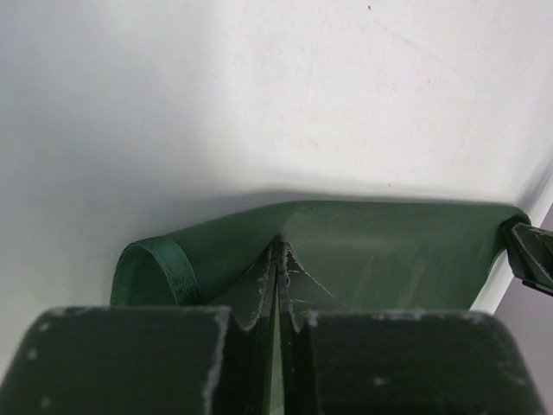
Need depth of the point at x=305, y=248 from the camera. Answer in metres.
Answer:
0.159 m
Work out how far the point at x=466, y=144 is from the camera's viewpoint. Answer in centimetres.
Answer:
24.4 cm
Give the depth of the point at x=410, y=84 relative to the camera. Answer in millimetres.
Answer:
171 mm
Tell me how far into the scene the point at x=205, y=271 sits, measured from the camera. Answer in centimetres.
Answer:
11.6 cm
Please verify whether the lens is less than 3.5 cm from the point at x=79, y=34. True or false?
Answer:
False
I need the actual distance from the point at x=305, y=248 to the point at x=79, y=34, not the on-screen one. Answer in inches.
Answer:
4.6 in
